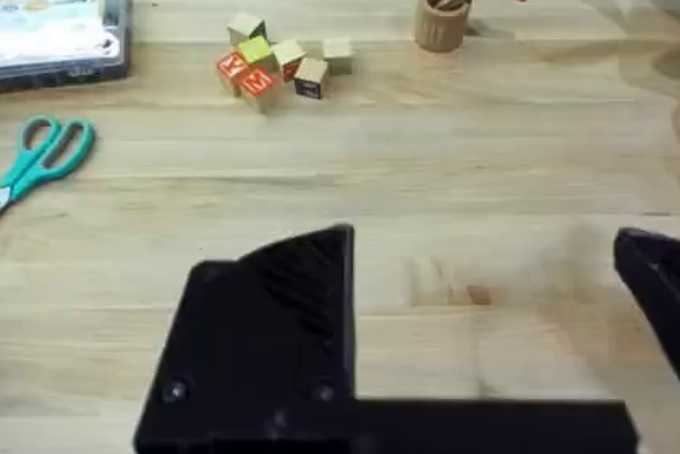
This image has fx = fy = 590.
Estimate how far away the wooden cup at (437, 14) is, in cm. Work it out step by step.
Actual size ≈ 5.7 cm
Opposite edges: (416, 11), (467, 19)
Apparent size = √((467 - 416)² + (19 - 11)²) = 52 px
Depth = focal length · actual size / apparent size = 590 · 5.7 / 52 = 64.7 cm
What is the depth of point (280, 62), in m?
0.637
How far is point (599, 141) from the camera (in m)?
0.623
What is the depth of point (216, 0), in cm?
72.2
